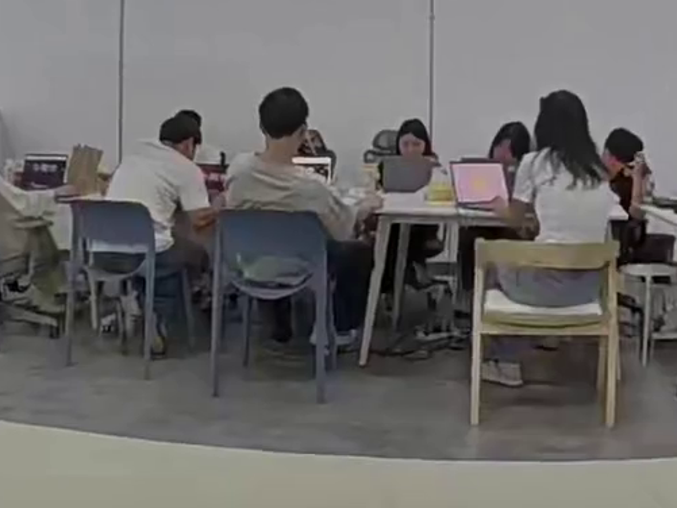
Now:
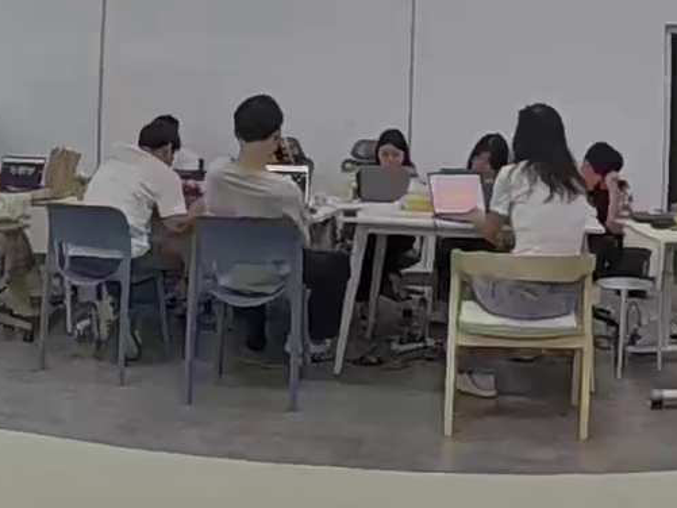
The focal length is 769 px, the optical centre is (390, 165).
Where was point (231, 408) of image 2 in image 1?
[258, 401]
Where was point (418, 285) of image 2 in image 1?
[442, 275]
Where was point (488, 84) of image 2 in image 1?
[508, 73]
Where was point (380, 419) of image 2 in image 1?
[406, 409]
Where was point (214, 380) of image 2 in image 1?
[240, 372]
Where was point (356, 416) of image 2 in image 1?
[382, 407]
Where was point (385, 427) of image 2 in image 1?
[411, 417]
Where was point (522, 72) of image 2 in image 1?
[542, 60]
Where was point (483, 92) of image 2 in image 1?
[503, 81]
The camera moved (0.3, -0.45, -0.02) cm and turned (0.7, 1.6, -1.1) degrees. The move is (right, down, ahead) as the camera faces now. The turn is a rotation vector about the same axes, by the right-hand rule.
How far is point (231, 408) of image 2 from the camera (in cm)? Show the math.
Same point in image 1: (258, 401)
Lens distortion: too large to triangulate
Estimated depth ~ 306.2 cm
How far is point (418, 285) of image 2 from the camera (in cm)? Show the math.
Same point in image 1: (442, 275)
Lens distortion: small
Corrected for the turn = (442, 275) rotated by (-0.7, -1.6, 1.1) degrees = (418, 285)
Disparity in x = 418 - 418 = 0 px, too small to triangulate
Estimated depth ~ 477.4 cm
